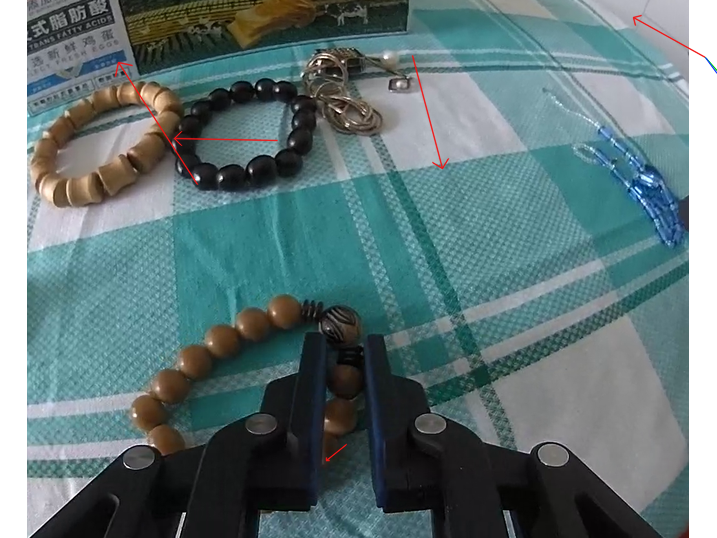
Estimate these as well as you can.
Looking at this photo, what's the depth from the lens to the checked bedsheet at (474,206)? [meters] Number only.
0.166

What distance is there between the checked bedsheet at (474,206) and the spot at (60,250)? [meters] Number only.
0.180

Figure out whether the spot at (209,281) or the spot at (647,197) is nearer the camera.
spot at (209,281)

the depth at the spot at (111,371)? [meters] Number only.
0.115

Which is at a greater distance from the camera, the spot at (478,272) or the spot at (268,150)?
spot at (268,150)

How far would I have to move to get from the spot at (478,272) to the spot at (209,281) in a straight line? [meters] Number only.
0.100

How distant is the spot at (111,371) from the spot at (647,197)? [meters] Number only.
0.263

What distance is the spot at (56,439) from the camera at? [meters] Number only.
0.098

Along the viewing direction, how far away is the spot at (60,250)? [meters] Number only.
0.135

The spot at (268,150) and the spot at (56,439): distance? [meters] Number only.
0.149

